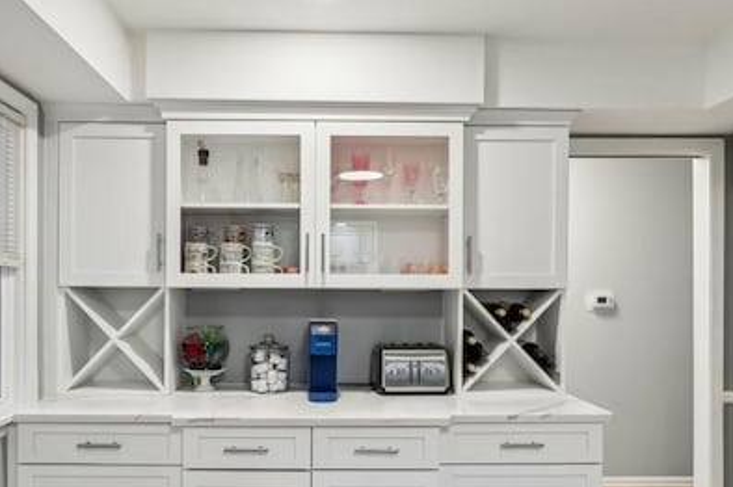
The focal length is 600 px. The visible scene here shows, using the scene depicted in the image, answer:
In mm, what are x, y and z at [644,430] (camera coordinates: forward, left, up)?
(4223, -1941, -1326)

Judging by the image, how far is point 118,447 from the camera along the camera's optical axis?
2085mm

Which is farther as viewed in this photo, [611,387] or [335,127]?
[611,387]

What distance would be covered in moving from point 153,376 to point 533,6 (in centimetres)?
212

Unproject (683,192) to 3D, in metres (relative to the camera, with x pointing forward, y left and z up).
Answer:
(4.36, -2.18, 0.33)

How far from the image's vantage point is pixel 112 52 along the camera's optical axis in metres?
2.27

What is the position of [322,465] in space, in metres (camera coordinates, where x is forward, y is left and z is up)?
(2.11, 0.16, -0.82)

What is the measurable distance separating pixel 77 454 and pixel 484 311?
1768 millimetres

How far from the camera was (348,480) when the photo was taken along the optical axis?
2.11 metres

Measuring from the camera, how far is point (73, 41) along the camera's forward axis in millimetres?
1919

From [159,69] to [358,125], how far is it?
2.73ft

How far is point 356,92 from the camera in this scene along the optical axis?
8.20 ft

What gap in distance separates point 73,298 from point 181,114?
3.00 feet

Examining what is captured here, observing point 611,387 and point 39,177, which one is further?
point 611,387

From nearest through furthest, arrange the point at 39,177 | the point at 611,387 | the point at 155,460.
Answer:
the point at 155,460 → the point at 39,177 → the point at 611,387

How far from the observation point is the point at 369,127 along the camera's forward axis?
2.56 m

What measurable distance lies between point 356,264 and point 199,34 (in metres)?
1.14

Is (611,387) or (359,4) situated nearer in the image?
(359,4)

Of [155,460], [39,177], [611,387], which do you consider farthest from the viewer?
[611,387]

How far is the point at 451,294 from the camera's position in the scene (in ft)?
8.85

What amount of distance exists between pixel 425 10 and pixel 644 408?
3256mm

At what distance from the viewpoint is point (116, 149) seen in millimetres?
2531
